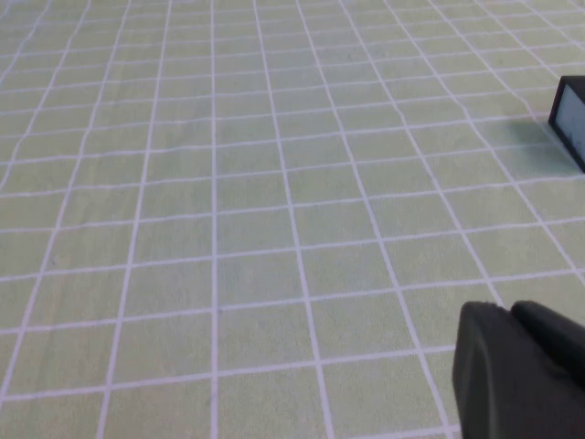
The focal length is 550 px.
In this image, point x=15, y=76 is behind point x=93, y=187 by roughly 13.9 centimetres.
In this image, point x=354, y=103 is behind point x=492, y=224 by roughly 12.6 centimetres.
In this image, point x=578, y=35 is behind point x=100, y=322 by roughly 25.0 centimetres.
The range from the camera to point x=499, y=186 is 35.9 centimetres.
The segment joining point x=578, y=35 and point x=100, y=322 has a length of 51.3 centimetres.
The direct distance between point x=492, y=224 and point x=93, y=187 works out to 26.1 centimetres.
